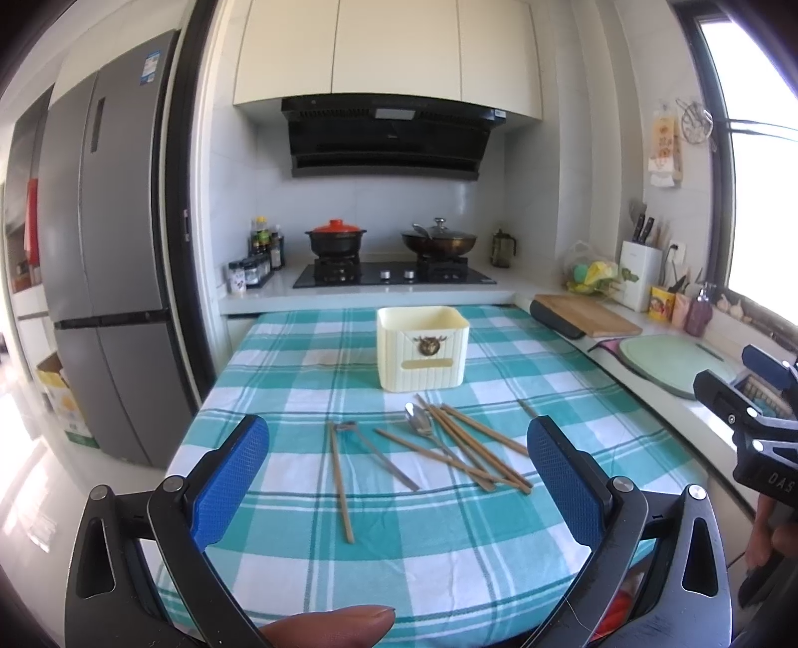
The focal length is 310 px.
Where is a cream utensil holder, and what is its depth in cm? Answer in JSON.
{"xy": [422, 343], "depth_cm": 53.1}
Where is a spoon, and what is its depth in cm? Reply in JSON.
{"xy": [419, 421], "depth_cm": 46.4}
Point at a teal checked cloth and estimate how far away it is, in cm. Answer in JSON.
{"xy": [469, 566], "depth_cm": 24.6}
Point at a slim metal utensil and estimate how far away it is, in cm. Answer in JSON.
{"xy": [392, 469], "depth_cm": 39.1}
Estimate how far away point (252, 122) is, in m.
1.055
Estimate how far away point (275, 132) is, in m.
1.187
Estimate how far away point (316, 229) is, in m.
1.141
